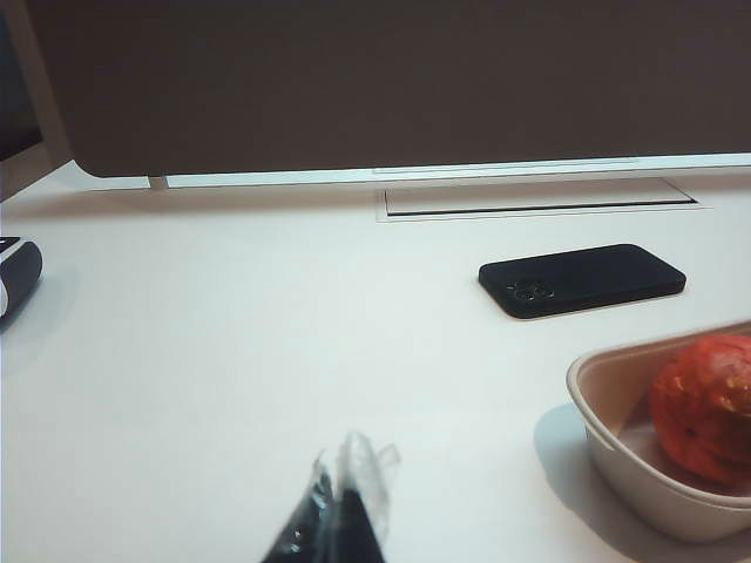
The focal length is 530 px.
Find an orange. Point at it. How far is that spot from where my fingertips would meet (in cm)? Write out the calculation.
Where the fingertips would meet: pixel (333, 496), depth ≈ 9.5 cm
Orange: pixel (706, 405), depth ≈ 25.6 cm
Forward = object depth − fingertip depth = 25.6 − 9.5 = 16.1 cm
Right of the fingertips ≈ 16.3 cm
Down from the fingertips ≈ 2.1 cm
Straight-line distance = √(forward² + right² + down²) = √(16.1² + 16.3² + 2.1²) = 23.0 cm
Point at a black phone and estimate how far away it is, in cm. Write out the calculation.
Location: (581, 279)
Edge pixels: (489, 294), (673, 267)
Apparent span = √((673 − 489)² + (294 − 267)²) = 186 px
Physical span ≈ 17.0 cm
Depth = focal length × physical span / apparent span = 530 × 17.0 / 186 = 48.4 cm
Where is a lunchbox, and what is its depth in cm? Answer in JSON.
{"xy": [640, 483], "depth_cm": 24.1}
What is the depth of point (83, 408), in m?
0.35
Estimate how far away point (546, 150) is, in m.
0.72
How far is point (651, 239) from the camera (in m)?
0.55
